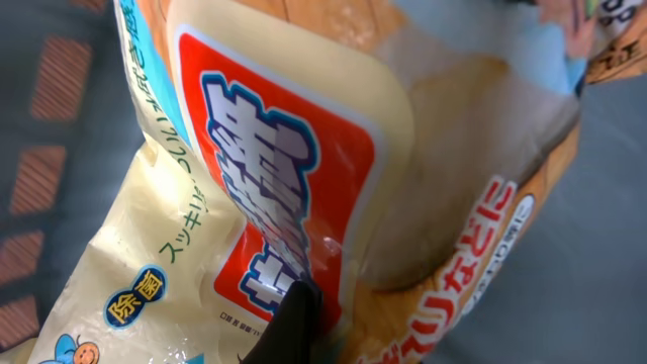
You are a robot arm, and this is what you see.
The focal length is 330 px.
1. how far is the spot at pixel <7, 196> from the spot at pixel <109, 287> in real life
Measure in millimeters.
46
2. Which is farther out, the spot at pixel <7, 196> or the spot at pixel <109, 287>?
spot at pixel <109, 287>
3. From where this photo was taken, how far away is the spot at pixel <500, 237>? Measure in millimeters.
75
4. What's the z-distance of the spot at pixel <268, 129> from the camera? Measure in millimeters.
77
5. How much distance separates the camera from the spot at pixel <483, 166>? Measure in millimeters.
74
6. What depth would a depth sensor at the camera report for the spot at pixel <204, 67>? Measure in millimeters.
79
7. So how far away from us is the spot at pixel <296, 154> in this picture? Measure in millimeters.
77
